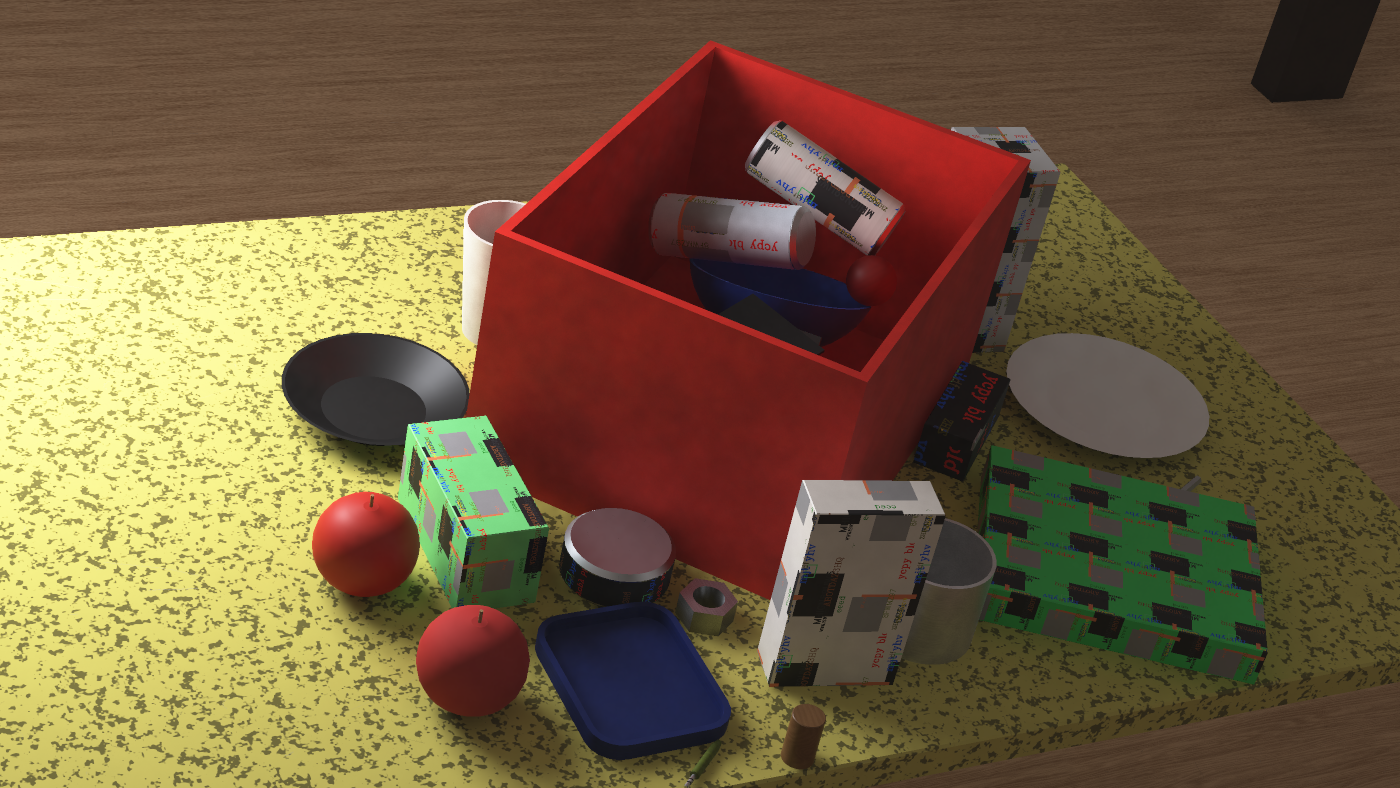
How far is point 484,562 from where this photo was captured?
169.2cm

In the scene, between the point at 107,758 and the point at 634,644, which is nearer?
the point at 107,758

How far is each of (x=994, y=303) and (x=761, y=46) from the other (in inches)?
80.60

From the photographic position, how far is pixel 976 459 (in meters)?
1.991

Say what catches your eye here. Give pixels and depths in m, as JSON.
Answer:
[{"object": "box", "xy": [472, 513], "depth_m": 1.693}, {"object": "plate", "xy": [372, 387], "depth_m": 1.910}]

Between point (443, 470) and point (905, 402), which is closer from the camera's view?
point (443, 470)

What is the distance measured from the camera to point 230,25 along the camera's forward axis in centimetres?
378.3

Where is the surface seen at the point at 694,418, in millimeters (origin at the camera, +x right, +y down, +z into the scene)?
(-4, 18, 1737)

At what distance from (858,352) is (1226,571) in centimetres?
39.5

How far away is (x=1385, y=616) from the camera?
6.292 feet

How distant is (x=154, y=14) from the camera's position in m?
3.767

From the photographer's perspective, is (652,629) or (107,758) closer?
(107,758)

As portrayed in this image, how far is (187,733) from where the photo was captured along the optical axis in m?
1.569

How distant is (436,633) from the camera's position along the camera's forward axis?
1.601 metres

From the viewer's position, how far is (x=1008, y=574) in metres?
1.814

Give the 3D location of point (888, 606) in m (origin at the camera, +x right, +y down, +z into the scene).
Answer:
(0.136, 0.153, 1.686)

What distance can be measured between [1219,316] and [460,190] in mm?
1177

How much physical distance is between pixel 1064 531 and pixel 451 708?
0.544m
